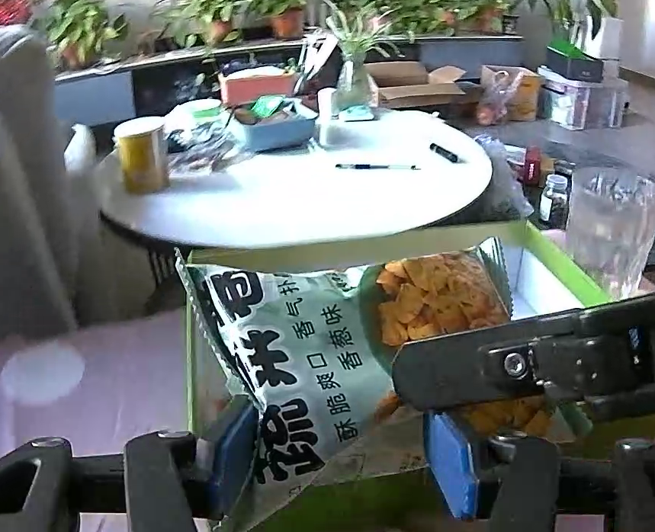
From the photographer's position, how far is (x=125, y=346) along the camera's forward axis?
1.393 feet

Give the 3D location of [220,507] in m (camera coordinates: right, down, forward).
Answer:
(-0.020, 0.045, 0.100)

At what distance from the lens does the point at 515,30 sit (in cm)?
280.8

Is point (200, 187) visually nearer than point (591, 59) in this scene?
Yes

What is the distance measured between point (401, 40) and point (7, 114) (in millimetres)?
2329

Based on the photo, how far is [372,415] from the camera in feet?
0.464

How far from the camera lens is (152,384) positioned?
1.267ft

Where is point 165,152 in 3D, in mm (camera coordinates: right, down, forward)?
(-276, -194, 938)

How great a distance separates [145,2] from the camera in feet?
7.297

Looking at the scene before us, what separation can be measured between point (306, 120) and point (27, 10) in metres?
1.603

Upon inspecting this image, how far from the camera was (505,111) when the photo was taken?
2652mm

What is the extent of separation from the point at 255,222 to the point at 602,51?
283.1 cm

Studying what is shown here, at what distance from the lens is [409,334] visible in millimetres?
153

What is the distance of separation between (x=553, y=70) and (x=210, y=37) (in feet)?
5.570

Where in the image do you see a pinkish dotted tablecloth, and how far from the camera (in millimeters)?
(94, 369), 399 millimeters

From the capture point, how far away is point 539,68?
2.853m

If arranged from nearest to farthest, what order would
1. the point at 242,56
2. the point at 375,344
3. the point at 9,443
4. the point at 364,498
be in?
the point at 375,344
the point at 364,498
the point at 9,443
the point at 242,56

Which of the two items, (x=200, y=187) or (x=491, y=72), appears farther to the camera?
(x=491, y=72)
